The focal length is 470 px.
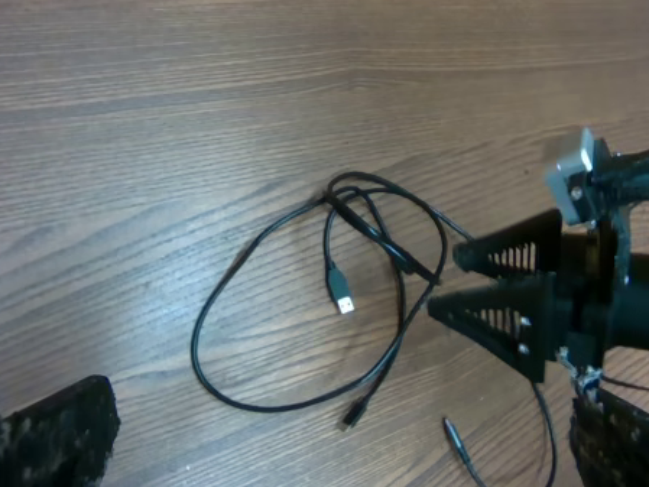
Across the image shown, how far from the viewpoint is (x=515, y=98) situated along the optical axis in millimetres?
571

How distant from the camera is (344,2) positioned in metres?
0.497

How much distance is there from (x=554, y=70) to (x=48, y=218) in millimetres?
611

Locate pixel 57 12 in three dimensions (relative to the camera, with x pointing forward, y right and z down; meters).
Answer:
(0.387, -0.216, -0.187)

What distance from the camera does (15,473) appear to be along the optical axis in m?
0.071

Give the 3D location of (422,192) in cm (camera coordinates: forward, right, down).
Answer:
(49.2, 10.4, -5.3)

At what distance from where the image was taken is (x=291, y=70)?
458 mm

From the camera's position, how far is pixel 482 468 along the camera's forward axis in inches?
18.12

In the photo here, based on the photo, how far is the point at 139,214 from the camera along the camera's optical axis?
0.383 meters

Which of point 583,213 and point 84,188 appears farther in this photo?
point 84,188

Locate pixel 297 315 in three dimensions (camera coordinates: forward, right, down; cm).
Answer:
(41.7, -2.4, 6.4)

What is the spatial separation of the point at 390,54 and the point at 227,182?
23.9 cm

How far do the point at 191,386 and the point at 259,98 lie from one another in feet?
0.851

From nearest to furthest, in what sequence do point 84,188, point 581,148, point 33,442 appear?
1. point 33,442
2. point 581,148
3. point 84,188

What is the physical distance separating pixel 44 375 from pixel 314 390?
204 millimetres

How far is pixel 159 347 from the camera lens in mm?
371

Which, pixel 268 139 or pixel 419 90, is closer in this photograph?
pixel 268 139

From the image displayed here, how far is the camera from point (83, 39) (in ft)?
1.282

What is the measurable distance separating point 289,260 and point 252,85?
6.57 inches

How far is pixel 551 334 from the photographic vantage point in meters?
0.250

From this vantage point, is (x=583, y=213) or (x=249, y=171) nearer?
(x=583, y=213)

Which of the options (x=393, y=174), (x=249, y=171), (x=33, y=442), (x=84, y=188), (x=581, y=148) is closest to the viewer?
(x=33, y=442)

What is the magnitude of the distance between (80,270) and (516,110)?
19.86 inches
